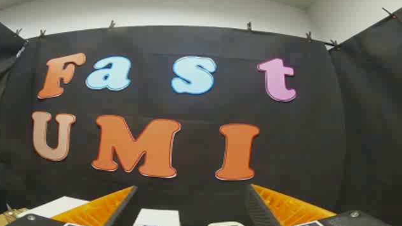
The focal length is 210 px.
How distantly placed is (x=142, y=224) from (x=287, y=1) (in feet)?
6.510

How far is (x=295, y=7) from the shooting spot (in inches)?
58.25

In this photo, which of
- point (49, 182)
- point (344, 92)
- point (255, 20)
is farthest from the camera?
point (255, 20)

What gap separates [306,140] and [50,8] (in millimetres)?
2271

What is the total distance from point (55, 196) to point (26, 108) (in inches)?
22.17

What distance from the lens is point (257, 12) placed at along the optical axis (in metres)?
1.393

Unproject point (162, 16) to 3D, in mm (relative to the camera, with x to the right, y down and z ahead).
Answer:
(-266, -778, 1299)

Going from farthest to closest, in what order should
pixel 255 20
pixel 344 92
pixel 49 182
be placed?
pixel 255 20 → pixel 344 92 → pixel 49 182

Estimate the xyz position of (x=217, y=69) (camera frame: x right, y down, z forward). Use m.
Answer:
(0.077, -0.233, 0.934)

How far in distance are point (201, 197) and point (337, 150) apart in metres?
0.699

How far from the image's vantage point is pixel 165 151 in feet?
2.681

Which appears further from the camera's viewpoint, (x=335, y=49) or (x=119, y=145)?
(x=335, y=49)

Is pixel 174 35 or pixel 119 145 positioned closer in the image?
pixel 119 145

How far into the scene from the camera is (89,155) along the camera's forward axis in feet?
2.599

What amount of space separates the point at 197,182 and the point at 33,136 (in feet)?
2.856

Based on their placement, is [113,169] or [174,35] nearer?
[113,169]

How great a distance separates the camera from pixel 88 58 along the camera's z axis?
929mm

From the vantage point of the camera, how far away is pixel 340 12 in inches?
42.53

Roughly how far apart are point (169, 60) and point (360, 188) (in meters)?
1.146

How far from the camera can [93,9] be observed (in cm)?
128.8

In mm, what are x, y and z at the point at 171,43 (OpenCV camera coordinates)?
(-141, -389, 962)

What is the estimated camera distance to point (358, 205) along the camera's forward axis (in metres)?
0.657

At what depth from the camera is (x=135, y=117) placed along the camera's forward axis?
2.789ft
